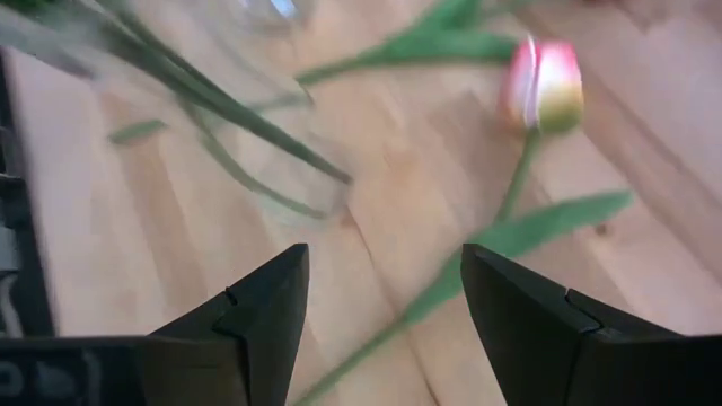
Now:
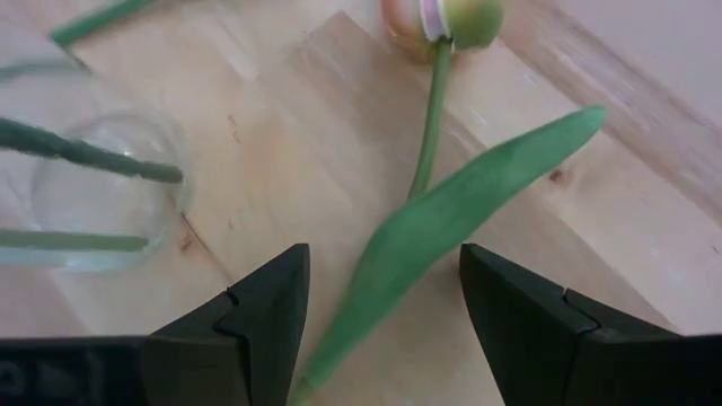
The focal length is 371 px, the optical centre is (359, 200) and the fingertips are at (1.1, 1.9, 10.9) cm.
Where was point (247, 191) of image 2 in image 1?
[388, 198]
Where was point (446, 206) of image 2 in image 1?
[516, 233]
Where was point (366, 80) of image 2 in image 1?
[478, 141]
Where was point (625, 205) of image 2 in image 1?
[649, 260]
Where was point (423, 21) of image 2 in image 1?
[524, 114]
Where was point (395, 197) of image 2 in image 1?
[484, 221]
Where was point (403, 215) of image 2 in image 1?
[488, 233]
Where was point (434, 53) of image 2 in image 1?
[529, 132]
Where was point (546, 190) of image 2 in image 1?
[591, 238]
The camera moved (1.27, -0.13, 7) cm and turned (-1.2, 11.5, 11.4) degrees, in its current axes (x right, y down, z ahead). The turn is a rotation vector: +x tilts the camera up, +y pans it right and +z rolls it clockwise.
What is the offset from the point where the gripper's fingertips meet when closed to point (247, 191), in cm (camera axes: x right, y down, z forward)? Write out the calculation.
Match in image 1: (388, 198)
Lens distortion: small
With the camera's turn undone = (388, 198) rotated by (1.2, -11.5, -11.4) degrees = (312, 192)
Shift in x = 312 - 247 = 65 px
Pixels from centre = 312 - 359 = -47 px
Depth = (focal length · move right - pixels from centre · move ahead) / shift = (371 · 1.27 - (-47) · 7) / 65 = (471.17 - (-329)) / 65 = 800.17 / 65 = 12.3 cm
Right of the camera = (x - centre x) · depth / focal length = (247 - 359) · 12.3 / 371 = -3.7 cm
Down from the camera = (y - centre y) · depth / focal length = (191 - 200) · 12.3 / 371 = -0.3 cm
From the fingertips = (right, down, depth) - fingertips = (-3.7, -0.3, 12.3) - (1.1, 1.9, 10.9) = (-4.8, -2.2, 1.4) cm
Between the fingers? no
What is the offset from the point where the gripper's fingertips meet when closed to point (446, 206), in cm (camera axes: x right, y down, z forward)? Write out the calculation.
Match in image 1: (516, 233)
Lens distortion: small
With the camera's turn undone = (516, 233) rotated by (1.2, -11.5, -11.4) degrees = (437, 201)
Shift in x = 437 - 446 = -9 px, too small to triangulate
Depth by eye ≈ 10.3 cm
Right of the camera = (x - centre x) · depth / focal length = (446 - 359) · 10.3 / 371 = 2.4 cm
Down from the camera = (y - centre y) · depth / focal length = (206 - 200) · 10.3 / 371 = 0.2 cm
From the fingertips = (right, down, depth) - fingertips = (2.4, 0.2, 10.3) - (1.1, 1.9, 10.9) = (1.3, -1.7, -0.6) cm
Between the fingers? maybe
